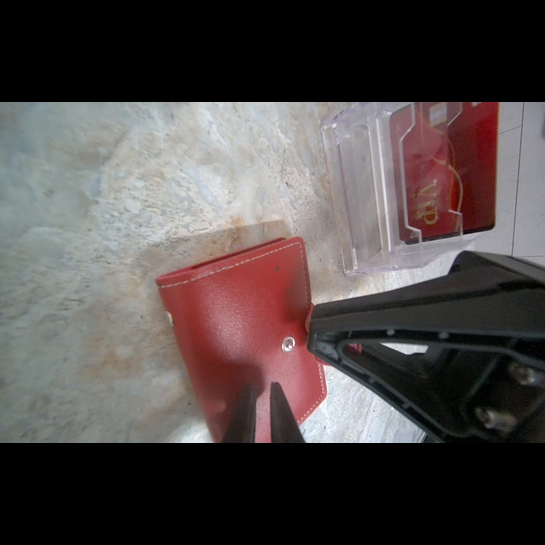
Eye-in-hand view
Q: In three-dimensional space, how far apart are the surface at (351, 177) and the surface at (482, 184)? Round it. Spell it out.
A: Eight centimetres.
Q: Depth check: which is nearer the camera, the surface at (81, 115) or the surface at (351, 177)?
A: The surface at (81, 115).
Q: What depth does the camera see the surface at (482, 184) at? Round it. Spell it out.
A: Twelve centimetres.
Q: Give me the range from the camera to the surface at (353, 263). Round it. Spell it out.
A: Sixteen centimetres.
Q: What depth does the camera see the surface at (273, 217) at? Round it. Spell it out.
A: Eleven centimetres.
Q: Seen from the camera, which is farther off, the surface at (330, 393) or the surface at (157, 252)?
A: The surface at (330, 393).
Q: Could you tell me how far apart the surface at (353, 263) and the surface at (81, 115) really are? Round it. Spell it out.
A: Seventeen centimetres.
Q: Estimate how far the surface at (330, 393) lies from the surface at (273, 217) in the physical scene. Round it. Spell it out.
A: Fourteen centimetres.
